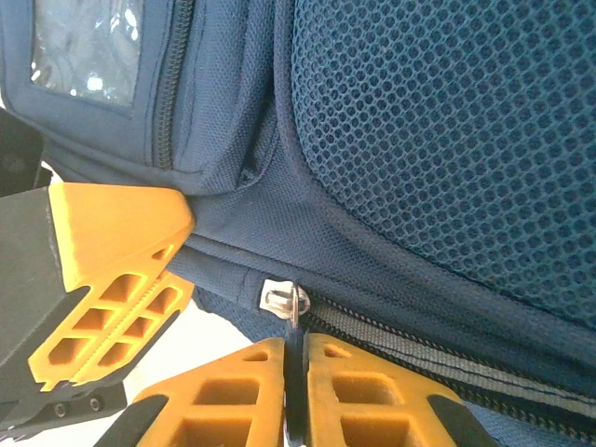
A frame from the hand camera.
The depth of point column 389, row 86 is 3 inches.
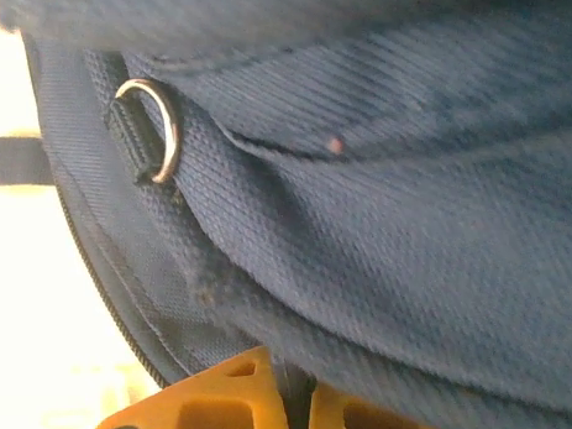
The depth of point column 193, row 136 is 3 inches.
